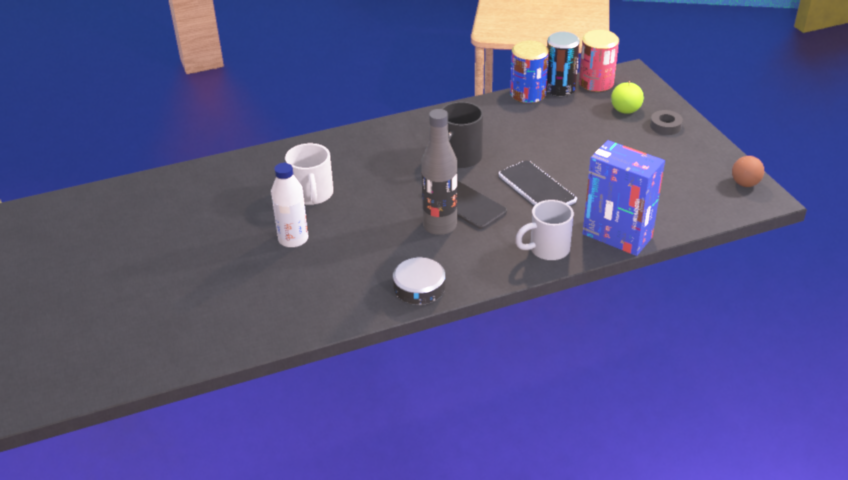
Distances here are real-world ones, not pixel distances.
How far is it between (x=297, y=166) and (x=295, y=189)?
0.191m

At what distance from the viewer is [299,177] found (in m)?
1.799

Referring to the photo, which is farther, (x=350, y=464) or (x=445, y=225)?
(x=350, y=464)

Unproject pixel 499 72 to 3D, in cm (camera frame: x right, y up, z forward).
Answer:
(29.8, 66.0, 395.3)

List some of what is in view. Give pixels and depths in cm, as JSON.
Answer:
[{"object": "can", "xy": [598, 60], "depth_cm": 206.2}, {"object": "mug", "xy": [315, 176], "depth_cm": 179.9}]

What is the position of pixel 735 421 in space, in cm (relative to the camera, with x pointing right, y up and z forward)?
(80.3, -46.8, 258.5)

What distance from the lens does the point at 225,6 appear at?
4.436 metres

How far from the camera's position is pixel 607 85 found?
210.5cm

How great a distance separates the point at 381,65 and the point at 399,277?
2.509 meters

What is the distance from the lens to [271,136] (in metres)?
3.638

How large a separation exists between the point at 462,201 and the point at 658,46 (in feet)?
8.320

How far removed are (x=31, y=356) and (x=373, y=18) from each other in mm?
3016

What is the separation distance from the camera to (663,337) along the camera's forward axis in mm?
2821

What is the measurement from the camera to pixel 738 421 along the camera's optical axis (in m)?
2.585

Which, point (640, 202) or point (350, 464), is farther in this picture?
point (350, 464)

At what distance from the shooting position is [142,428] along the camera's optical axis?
8.551 feet

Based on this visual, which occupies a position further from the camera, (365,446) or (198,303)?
(365,446)

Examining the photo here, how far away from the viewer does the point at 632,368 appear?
2.733 m
